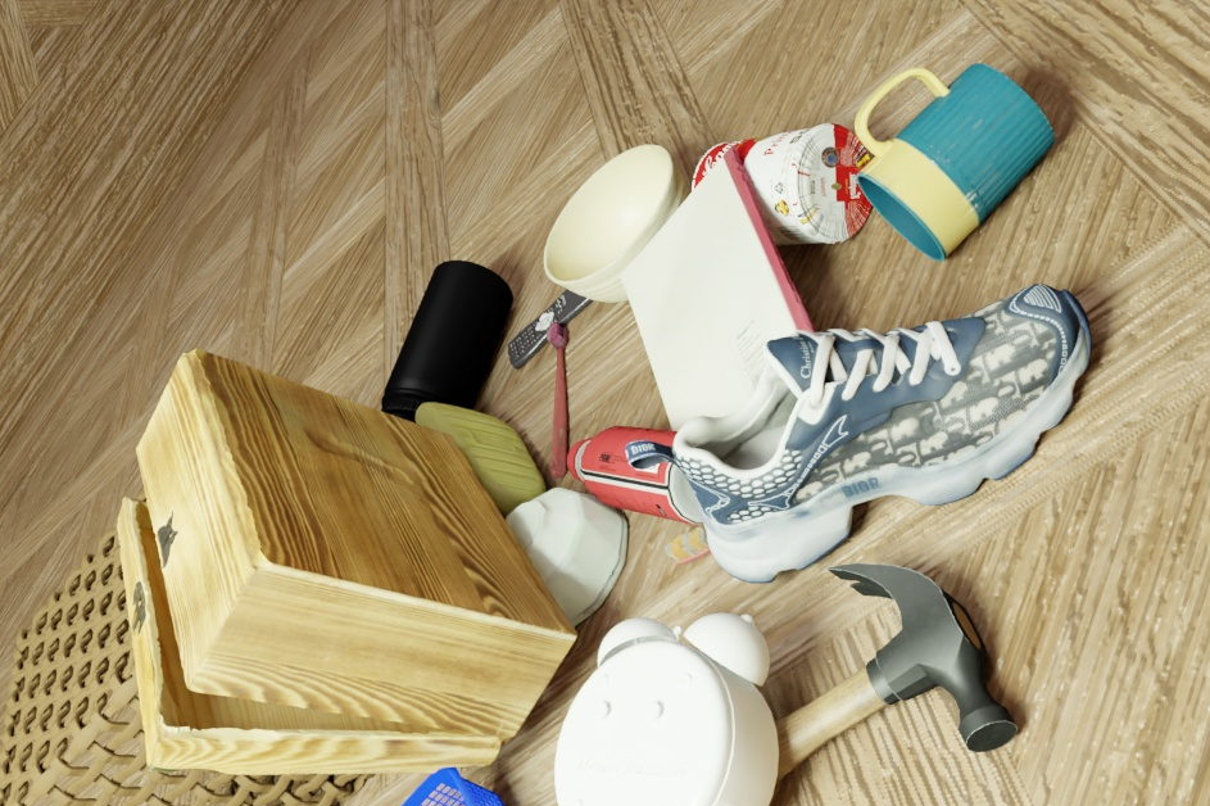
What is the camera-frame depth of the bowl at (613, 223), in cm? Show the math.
Edges: (657, 144), (574, 293)
True span parallel to the image plane: about 15.2 cm
Span in the image = sqrt((657 - 574)^2 + (293 - 144)^2) = 171 px
Focal length: about 1180 px
Depth = focal length * true span / span in the image = 1180 * 15.2 / 171 = 104.9 cm
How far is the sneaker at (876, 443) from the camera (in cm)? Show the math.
Edges: (673, 502), (1087, 317)
True span parallel to the image plane: about 26.8 cm
Span in the image = sqrt((1087 - 673)^2 + (502 - 317)^2) = 453 px
Depth = focal length * true span / span in the image = 1180 * 26.8 / 453 = 69.8 cm
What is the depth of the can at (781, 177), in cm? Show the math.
Edges: (692, 187), (858, 182)
True span parallel to the image plane: about 12.9 cm
Span in the image = sqrt((858 - 692)^2 + (187 - 182)^2) = 166 px
Depth = focal length * true span / span in the image = 1180 * 12.9 / 166 = 91.7 cm
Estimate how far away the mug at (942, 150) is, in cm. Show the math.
Edges: (1008, 76), (877, 211)
True span parallel to the image plane: about 12.6 cm
Span in the image = sqrt((1008 - 877)^2 + (211 - 76)^2) = 188 px
Depth = focal length * true span / span in the image = 1180 * 12.6 / 188 = 79.1 cm
